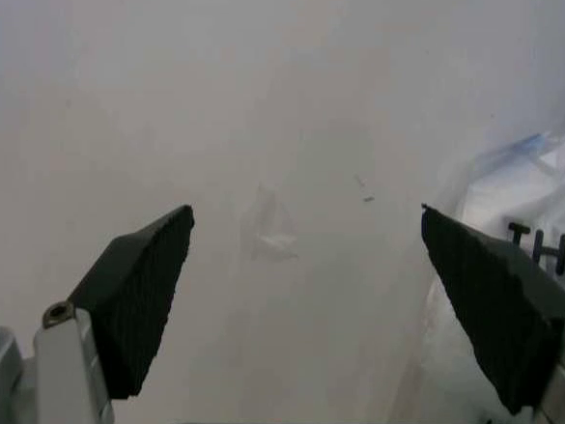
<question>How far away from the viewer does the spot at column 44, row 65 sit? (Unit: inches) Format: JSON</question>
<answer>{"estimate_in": 14.8}</answer>
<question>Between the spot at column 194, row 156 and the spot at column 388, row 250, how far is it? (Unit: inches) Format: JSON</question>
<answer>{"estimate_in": 9.7}</answer>
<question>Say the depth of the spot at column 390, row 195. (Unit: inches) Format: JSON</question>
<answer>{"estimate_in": 14.4}</answer>
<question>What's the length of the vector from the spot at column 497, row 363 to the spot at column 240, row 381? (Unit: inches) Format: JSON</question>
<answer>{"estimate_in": 14.6}</answer>
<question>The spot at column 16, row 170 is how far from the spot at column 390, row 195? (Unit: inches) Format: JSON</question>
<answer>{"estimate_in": 18.5}</answer>
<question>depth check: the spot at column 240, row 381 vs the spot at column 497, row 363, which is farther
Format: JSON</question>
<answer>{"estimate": "spot at column 240, row 381"}</answer>
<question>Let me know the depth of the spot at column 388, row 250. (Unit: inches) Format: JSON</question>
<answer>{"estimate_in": 14.7}</answer>
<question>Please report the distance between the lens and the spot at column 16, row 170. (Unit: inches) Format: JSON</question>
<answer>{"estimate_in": 15.6}</answer>
